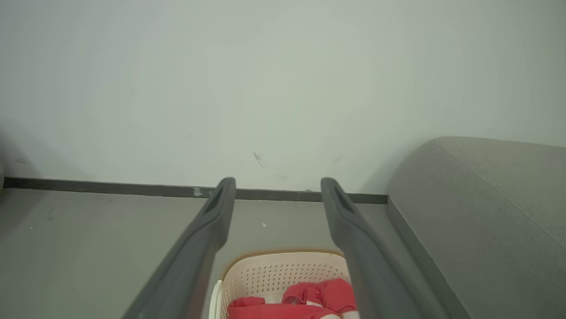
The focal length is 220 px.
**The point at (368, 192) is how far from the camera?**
~0.812 m.

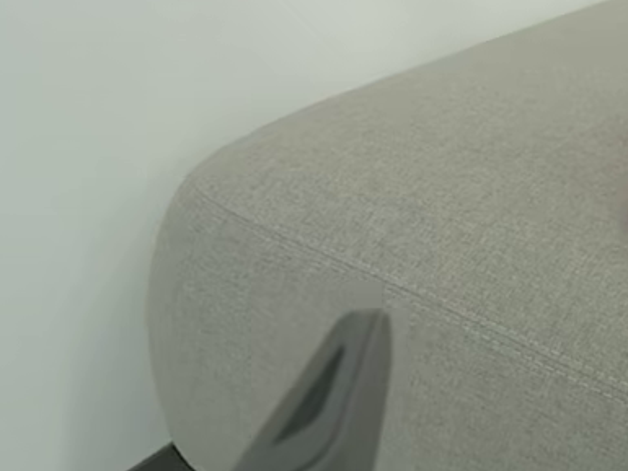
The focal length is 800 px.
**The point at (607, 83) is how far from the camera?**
~0.581 m.

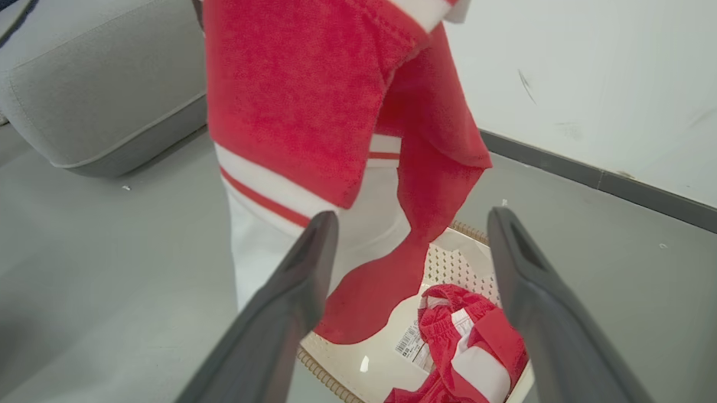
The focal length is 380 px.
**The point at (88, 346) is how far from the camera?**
~0.619 m.

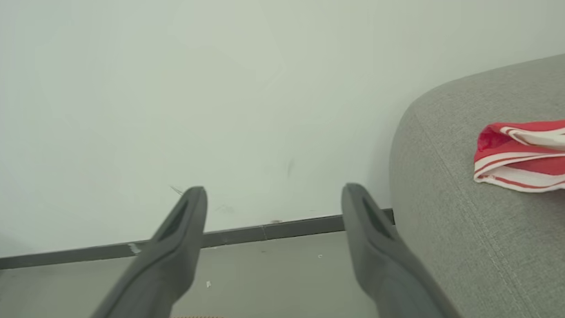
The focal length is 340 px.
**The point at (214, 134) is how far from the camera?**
~0.658 m.

